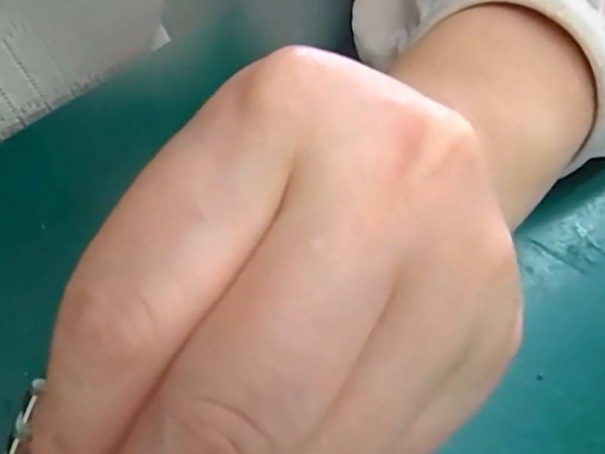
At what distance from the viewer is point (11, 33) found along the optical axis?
212 mm

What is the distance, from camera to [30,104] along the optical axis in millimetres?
232

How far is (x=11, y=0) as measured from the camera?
20.5 centimetres

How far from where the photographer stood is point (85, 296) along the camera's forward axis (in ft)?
0.237

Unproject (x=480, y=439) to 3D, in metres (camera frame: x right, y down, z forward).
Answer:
(0.056, 0.068, 0.168)

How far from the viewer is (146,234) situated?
0.074m

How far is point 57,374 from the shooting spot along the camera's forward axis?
0.074 m

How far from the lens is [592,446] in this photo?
172 millimetres

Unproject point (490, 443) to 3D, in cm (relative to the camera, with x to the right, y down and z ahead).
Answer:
(5.9, 6.9, 16.8)

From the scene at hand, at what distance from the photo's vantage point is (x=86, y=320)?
0.072 metres

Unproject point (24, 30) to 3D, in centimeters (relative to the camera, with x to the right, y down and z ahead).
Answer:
(-10.8, -7.4, 21.4)

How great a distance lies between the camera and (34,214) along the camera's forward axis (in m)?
0.189
